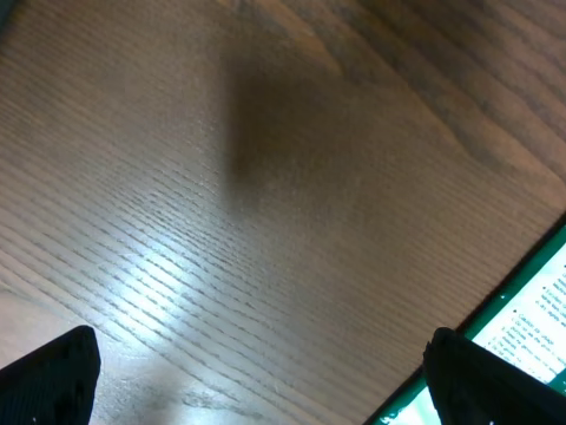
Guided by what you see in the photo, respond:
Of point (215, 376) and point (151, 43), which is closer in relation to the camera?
point (151, 43)

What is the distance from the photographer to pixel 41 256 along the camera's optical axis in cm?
18.9

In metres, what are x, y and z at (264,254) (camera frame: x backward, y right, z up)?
(-0.198, -0.010, -0.022)

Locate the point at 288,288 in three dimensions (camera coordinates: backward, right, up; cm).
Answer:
(-20.2, 0.2, -4.0)

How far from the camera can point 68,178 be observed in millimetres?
184

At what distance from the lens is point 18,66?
17.4 centimetres

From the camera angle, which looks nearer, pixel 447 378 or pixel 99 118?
pixel 447 378

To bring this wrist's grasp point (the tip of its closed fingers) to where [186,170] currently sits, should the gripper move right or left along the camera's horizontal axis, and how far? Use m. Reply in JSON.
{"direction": "left", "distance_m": 0.041}

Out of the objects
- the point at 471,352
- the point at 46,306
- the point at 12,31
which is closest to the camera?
the point at 471,352

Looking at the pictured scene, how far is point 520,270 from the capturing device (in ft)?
0.680

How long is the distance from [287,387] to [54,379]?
159mm

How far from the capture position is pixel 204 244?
0.639ft

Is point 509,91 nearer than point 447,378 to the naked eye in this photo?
No

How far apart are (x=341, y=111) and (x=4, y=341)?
0.214 metres

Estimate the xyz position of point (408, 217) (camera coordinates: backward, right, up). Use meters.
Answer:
(-0.201, 0.064, -0.003)

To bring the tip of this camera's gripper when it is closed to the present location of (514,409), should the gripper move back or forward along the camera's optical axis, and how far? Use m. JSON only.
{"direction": "back", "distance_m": 0.030}

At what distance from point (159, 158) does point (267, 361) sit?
0.399 feet

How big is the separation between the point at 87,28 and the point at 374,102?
0.462 feet

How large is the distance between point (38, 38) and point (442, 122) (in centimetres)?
19.9

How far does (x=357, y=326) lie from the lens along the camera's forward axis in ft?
0.684

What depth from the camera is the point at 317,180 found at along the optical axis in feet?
0.636

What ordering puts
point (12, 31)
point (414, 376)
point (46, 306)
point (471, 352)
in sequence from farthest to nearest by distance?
point (414, 376)
point (46, 306)
point (12, 31)
point (471, 352)

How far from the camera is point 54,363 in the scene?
7.4cm

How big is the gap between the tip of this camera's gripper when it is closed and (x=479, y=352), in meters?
0.049

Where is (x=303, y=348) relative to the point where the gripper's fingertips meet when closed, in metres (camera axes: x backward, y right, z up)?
(-0.113, 0.018, -0.040)

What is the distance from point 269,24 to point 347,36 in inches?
1.47

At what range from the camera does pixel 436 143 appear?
19.5 cm
